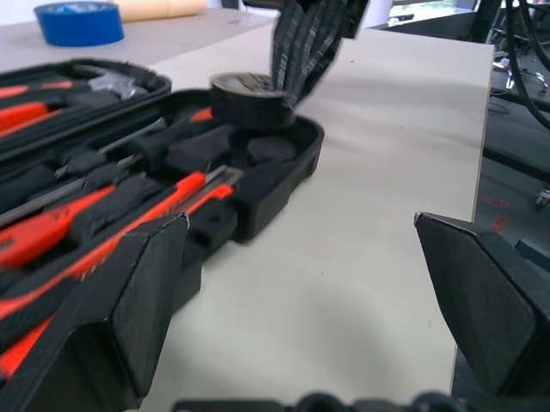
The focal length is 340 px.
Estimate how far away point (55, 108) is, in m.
0.249
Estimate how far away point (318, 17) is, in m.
0.171
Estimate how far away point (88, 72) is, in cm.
31.3
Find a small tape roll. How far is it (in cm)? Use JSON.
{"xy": [245, 100], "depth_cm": 16.9}
